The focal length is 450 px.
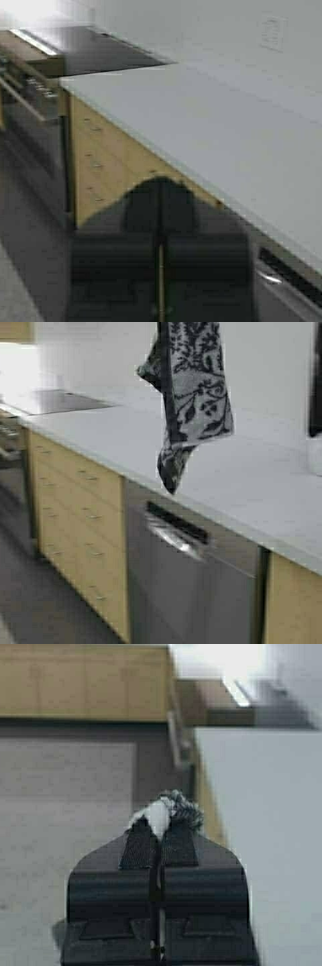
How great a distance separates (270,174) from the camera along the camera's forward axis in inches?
44.04

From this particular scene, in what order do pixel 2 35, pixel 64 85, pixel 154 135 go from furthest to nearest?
1. pixel 2 35
2. pixel 64 85
3. pixel 154 135

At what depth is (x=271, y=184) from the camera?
1075mm

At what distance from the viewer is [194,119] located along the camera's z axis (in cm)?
140.5

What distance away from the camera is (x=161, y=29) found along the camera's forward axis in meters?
2.002

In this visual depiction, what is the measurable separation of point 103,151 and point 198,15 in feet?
2.246

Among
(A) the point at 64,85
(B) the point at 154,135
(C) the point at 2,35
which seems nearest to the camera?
(B) the point at 154,135

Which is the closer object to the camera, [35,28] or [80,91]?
[80,91]

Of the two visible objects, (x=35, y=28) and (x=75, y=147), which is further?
(x=35, y=28)

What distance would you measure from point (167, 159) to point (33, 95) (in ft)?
2.957

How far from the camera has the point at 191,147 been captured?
122.8 centimetres

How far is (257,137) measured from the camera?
130.7 centimetres

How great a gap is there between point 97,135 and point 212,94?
17.29 inches

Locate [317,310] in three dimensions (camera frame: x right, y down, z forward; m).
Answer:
(0.310, 0.297, 0.869)

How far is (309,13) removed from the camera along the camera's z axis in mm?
1359

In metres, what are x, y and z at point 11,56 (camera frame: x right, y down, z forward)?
(-0.660, -0.460, 1.985)

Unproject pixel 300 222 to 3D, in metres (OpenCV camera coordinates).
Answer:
(0.295, 0.131, 0.936)

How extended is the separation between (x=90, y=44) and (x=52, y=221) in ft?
2.835

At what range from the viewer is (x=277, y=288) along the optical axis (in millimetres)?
952

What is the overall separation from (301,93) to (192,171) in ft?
1.842

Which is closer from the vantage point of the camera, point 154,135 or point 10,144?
point 154,135

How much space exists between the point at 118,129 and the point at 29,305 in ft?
2.510

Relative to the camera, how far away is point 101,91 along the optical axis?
1.587m
